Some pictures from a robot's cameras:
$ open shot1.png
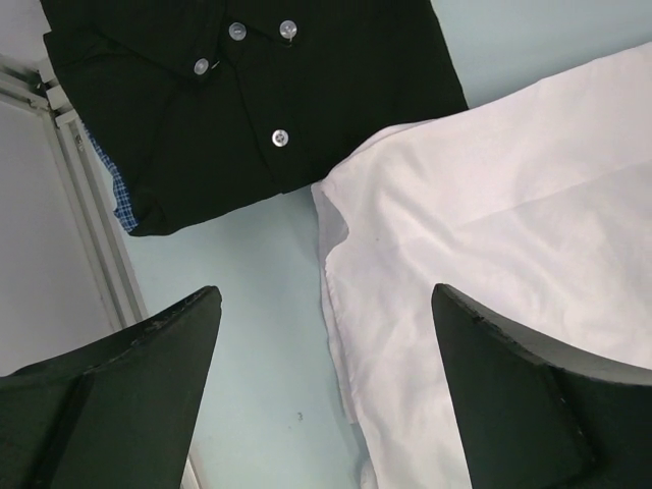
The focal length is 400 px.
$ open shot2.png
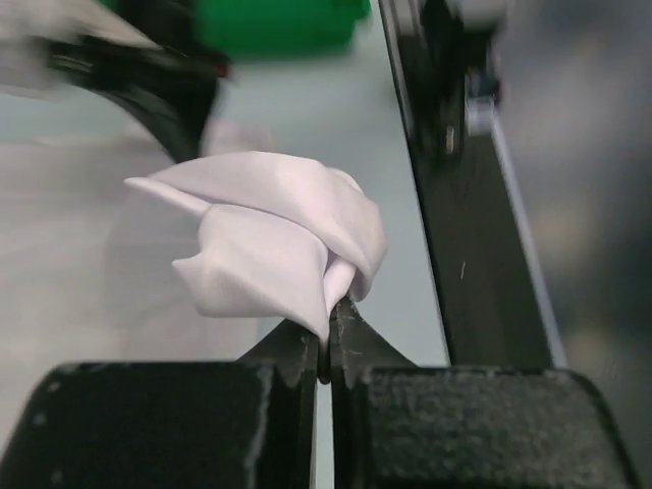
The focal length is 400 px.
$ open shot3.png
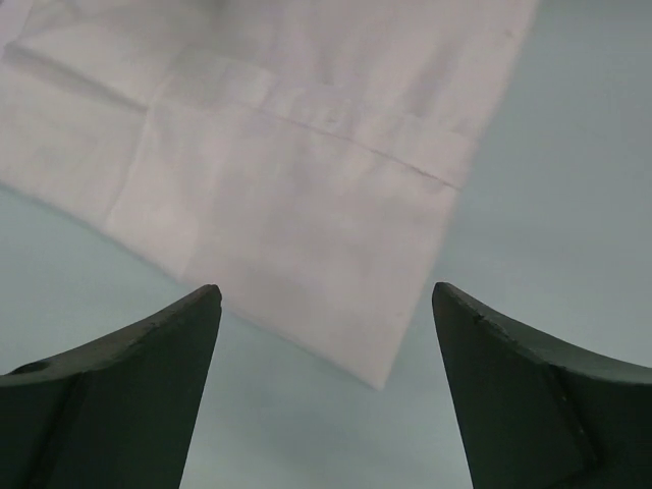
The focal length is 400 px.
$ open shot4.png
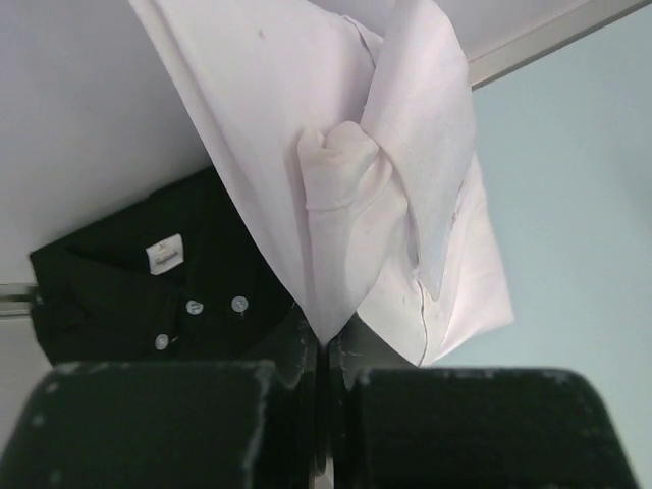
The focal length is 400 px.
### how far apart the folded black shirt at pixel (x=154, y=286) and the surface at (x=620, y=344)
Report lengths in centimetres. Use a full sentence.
The actual distance between the folded black shirt at pixel (x=154, y=286) and the surface at (x=620, y=344) is close to 35.7 cm.

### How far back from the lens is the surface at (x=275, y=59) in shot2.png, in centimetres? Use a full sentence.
Looking through the camera, the surface at (x=275, y=59) in shot2.png is about 53.1 cm away.

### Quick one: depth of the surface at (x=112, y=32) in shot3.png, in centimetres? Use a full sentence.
The depth of the surface at (x=112, y=32) in shot3.png is 31.0 cm.

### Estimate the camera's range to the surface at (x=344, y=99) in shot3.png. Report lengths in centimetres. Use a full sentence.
Looking through the camera, the surface at (x=344, y=99) in shot3.png is about 24.8 cm away.

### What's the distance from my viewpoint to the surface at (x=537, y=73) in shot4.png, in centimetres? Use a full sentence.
The depth of the surface at (x=537, y=73) in shot4.png is 33.2 cm.

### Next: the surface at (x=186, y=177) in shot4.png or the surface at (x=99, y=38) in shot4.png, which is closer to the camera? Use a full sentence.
Of the surface at (x=186, y=177) in shot4.png and the surface at (x=99, y=38) in shot4.png, the camera is closer to the surface at (x=99, y=38) in shot4.png.

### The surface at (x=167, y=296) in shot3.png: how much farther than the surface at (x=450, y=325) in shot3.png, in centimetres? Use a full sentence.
Along the optical axis, the surface at (x=167, y=296) in shot3.png lies beyond the surface at (x=450, y=325) in shot3.png by 15.8 cm.

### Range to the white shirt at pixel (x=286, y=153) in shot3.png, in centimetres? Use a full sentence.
The distance from the camera to the white shirt at pixel (x=286, y=153) in shot3.png is 25.5 cm.

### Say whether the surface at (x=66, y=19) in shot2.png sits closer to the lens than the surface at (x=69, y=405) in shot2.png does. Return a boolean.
false

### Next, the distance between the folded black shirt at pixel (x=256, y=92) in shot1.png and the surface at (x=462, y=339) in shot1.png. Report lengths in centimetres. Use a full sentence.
The folded black shirt at pixel (x=256, y=92) in shot1.png and the surface at (x=462, y=339) in shot1.png sit about 23.0 cm from each other.

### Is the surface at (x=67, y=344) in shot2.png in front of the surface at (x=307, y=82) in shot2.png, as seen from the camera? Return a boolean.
true

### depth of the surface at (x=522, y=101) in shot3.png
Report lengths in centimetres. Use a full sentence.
In camera coordinates, the surface at (x=522, y=101) in shot3.png has a depth of 23.0 cm.

